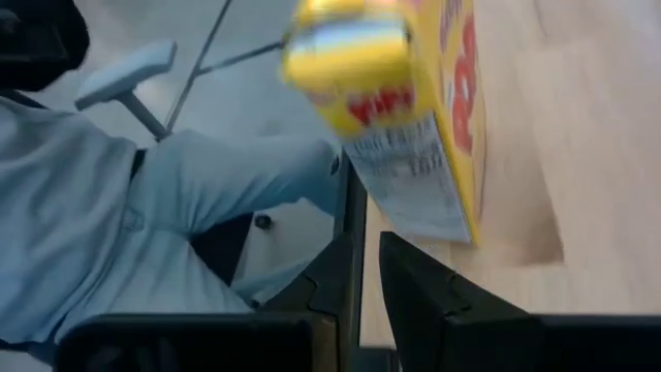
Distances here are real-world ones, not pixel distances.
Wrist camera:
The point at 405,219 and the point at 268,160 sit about 53.4 cm from each other.
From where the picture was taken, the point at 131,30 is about 319.2 cm away.
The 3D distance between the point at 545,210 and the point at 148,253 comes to 56.8 cm.
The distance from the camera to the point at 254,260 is 121.0 cm.
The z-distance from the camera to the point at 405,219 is 14.5 cm.
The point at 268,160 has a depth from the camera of 65.1 cm.
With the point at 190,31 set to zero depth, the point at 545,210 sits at -246.2 cm.
